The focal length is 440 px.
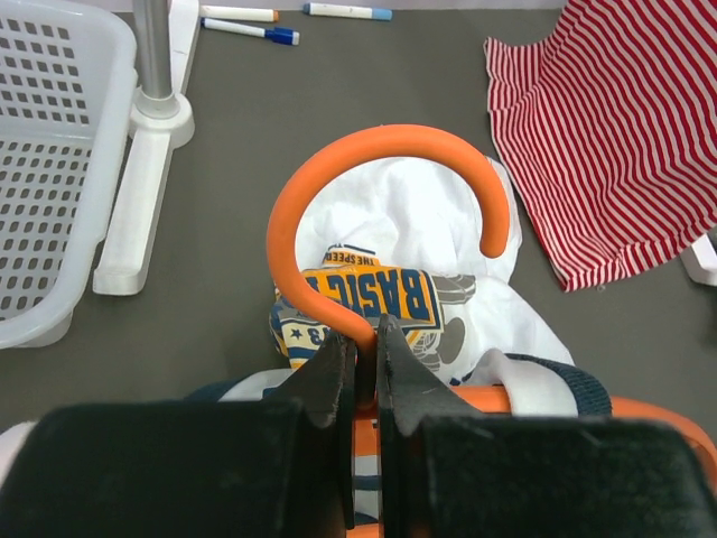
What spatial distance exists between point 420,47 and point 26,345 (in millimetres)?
552

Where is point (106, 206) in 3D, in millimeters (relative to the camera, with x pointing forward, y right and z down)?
(249, -147, -36)

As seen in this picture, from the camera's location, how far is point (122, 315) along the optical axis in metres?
0.32

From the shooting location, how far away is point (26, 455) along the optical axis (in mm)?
33

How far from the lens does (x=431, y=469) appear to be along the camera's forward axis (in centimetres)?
3.2

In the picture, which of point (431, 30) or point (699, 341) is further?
point (431, 30)

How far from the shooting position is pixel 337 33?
1.834ft

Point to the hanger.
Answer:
[381,137]

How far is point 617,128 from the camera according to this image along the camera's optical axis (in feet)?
1.55

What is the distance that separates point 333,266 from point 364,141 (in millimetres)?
258

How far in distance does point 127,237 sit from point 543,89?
0.52 m

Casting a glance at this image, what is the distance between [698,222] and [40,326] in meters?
0.52

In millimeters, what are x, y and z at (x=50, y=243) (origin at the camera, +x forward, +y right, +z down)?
(331, -240, -20)

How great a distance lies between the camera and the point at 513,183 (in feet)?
1.63

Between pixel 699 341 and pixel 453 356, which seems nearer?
pixel 453 356

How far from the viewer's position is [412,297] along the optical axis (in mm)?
325

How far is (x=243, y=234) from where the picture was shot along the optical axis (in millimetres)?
380

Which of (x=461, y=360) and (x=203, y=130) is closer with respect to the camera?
(x=461, y=360)
